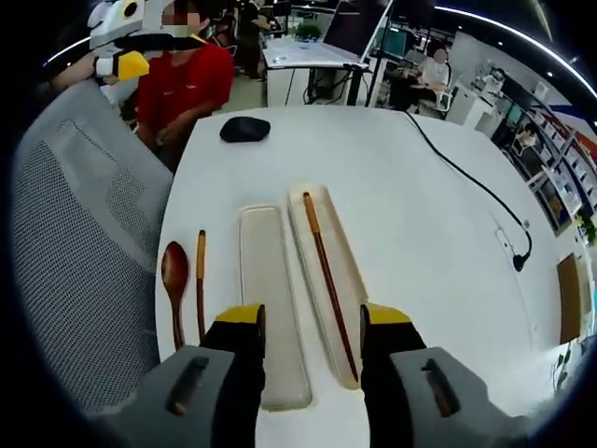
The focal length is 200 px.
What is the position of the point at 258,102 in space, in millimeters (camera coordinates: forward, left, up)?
(2069, 601, 1431)

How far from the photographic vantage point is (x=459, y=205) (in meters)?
0.296

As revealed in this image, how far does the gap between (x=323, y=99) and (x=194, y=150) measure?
2.177 meters

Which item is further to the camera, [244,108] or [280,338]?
[244,108]

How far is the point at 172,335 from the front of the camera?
0.151 meters

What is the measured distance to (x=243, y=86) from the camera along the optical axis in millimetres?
2472

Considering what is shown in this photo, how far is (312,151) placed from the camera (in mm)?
336

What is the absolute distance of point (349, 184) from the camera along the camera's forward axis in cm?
29.6

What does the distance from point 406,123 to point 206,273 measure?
0.581 metres

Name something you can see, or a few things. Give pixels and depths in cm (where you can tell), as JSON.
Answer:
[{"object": "flat lid", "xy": [269, 308]}, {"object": "cutlery case", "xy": [341, 263], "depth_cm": 21.6}, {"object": "wooden spoon", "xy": [174, 280], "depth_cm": 17.8}, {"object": "smooth white table", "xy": [421, 233], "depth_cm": 25.3}]

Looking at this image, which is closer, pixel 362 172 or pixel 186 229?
pixel 186 229

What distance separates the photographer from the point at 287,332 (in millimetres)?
173

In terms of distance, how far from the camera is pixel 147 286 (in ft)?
0.603

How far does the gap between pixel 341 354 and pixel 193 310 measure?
0.163 metres

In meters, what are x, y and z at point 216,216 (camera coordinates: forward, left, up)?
(0.245, 0.122, 0.004)

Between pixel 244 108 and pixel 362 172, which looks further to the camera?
pixel 244 108

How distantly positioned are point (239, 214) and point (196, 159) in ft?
0.549

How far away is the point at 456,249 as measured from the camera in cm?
24.1
